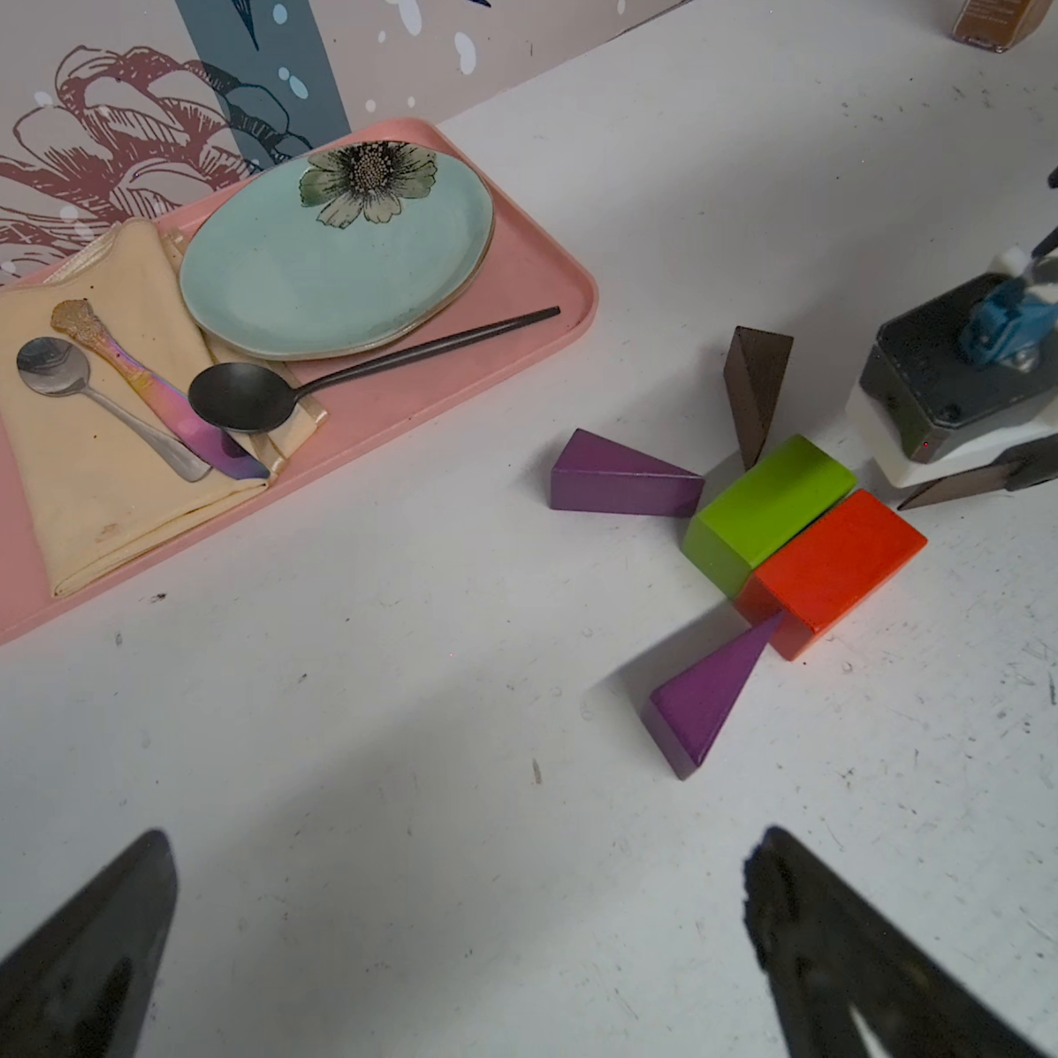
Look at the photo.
Q1. The green brick — real length? (Unit: m)
A1. 0.066 m

Q2. Between the teal plate and the green brick, which is further from where the shot was taken?
A2. the teal plate

Q3. Can you estimate how far the green brick at 794,485 is from the teal plate at 346,246? (Unit: m)
A3. 0.300 m

